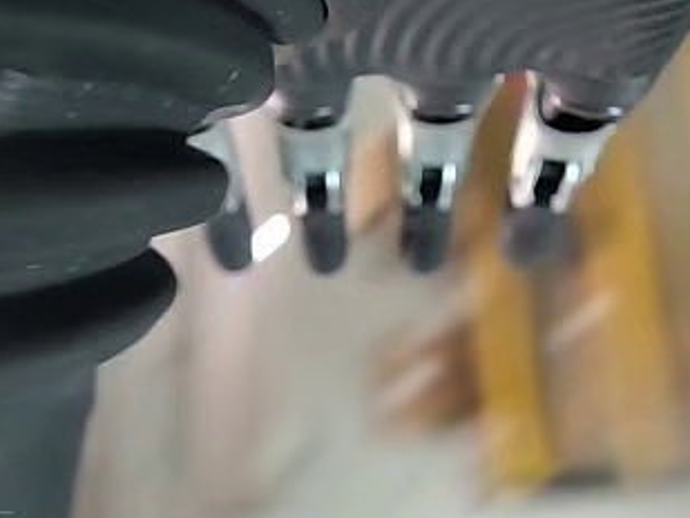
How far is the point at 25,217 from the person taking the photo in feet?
0.20

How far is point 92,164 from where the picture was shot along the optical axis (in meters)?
0.07

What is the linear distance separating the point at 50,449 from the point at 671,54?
0.400 feet

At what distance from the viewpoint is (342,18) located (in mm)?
91

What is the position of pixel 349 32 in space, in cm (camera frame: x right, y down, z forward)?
(0.1, -3.2, 10.3)

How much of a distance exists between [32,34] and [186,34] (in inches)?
0.67

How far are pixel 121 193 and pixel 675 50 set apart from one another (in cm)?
10.0

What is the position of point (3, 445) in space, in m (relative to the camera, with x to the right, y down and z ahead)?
(-0.046, 0.025, 0.087)

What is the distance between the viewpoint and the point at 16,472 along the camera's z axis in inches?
3.59

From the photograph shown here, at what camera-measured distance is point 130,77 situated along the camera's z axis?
0.06 metres

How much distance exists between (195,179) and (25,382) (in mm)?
31

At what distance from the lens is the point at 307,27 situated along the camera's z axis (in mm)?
82

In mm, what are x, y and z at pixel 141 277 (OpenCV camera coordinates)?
(-28, 3, 95)

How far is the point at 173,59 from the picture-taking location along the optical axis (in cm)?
6.5

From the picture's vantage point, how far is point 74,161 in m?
0.07

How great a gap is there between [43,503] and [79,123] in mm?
63

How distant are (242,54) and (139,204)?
19mm

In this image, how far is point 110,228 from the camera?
0.236 feet
